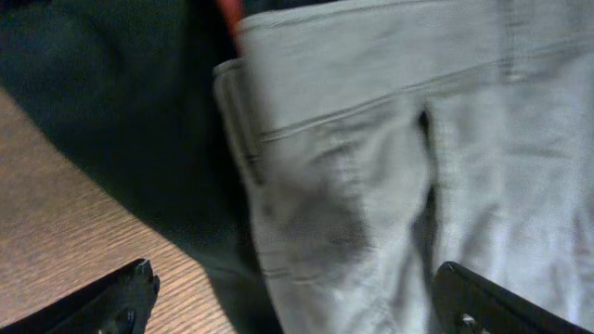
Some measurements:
Moving straight along its axis, the tool tip reaches the level of the grey cloth at 406,106 after 5.3 cm.
Lining the jaws up with the grey cloth at 406,106 requires a translation of 4.7 cm right and 4.2 cm up.
